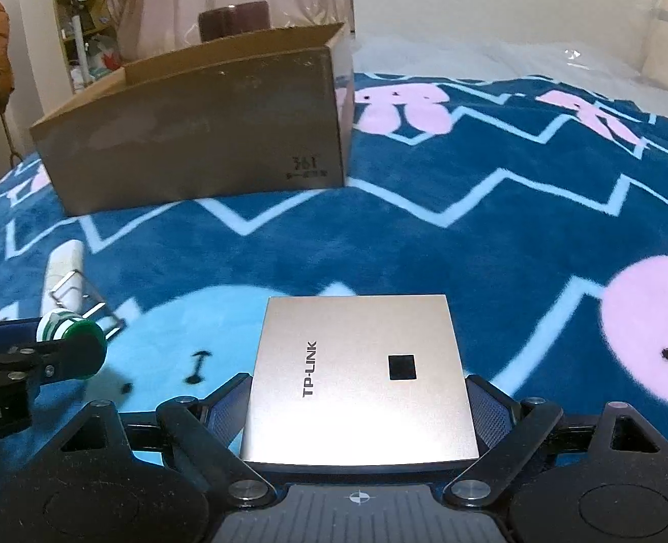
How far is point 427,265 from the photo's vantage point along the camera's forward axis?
0.236 m

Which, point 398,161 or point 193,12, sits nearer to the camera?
point 398,161

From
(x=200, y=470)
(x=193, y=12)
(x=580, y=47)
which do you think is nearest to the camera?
(x=200, y=470)

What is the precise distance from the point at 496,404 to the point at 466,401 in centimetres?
2.4

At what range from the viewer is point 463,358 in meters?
0.179

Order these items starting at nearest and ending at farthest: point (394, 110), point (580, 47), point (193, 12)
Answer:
point (394, 110) → point (580, 47) → point (193, 12)

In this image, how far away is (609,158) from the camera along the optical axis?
1.088ft

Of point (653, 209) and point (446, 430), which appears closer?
point (446, 430)

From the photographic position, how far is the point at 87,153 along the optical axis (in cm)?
31.1

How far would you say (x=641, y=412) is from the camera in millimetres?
129

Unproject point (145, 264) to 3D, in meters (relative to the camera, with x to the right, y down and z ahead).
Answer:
(-0.149, -0.007, 0.275)

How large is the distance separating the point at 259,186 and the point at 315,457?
0.270 meters

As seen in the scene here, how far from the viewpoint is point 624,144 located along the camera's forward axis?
371mm

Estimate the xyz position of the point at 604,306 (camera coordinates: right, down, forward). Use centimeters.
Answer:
(16.1, 1.9, 18.5)

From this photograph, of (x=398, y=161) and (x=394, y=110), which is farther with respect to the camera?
(x=394, y=110)

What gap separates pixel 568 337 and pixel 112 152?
15.70 inches

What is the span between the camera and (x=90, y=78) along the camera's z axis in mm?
1353

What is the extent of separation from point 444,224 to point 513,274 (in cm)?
6.8

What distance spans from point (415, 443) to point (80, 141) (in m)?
0.388

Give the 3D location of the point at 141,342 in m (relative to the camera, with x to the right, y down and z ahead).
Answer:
(-0.121, 0.043, 0.213)

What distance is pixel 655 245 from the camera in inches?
8.42

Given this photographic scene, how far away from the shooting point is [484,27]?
107.7 cm

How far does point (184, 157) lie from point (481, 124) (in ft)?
1.081
